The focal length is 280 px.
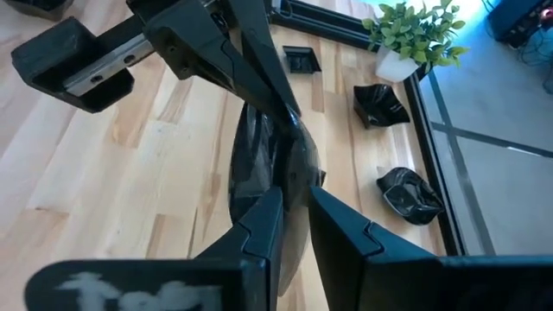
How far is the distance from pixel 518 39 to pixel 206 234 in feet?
12.138

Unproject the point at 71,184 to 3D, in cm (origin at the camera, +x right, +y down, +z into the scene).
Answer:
(-23.3, 3.4, 31.9)

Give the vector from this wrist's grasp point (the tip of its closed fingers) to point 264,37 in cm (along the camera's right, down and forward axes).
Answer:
(-1.6, -7.8, 3.4)

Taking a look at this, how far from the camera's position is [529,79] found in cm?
256.7

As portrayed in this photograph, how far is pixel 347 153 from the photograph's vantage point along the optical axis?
0.451 m

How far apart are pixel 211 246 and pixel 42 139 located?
0.380 meters

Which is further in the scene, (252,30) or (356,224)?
(252,30)

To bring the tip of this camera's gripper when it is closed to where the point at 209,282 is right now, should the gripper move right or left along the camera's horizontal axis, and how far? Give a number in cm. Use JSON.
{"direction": "left", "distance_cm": 1.8}

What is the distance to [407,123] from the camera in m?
0.525

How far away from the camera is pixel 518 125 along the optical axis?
215.0 centimetres

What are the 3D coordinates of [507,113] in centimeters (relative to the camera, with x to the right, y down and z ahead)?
(183.6, -32.2, 220.2)

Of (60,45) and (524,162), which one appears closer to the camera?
(60,45)

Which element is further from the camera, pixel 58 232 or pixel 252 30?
pixel 58 232

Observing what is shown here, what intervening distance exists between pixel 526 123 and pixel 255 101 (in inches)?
113.13

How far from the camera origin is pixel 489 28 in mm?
2880

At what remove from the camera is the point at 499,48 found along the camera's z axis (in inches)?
107.29

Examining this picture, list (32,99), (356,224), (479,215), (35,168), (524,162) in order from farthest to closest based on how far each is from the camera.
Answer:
(524,162)
(479,215)
(32,99)
(35,168)
(356,224)

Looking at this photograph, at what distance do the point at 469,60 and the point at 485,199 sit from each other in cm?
142.5

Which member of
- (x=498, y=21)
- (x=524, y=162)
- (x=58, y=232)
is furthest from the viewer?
(x=498, y=21)

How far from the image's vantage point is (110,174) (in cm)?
33.6

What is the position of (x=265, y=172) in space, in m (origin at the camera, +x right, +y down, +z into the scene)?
(-0.005, 0.009, 0.148)

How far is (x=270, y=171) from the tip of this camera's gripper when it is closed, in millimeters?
41

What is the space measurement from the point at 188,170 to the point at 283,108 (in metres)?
0.251

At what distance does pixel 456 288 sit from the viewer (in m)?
0.035

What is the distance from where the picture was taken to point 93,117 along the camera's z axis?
0.365m

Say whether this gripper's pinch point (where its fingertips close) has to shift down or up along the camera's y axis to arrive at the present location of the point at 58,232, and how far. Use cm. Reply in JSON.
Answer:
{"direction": "down", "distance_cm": 6.4}

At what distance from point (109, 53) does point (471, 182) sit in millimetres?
2045
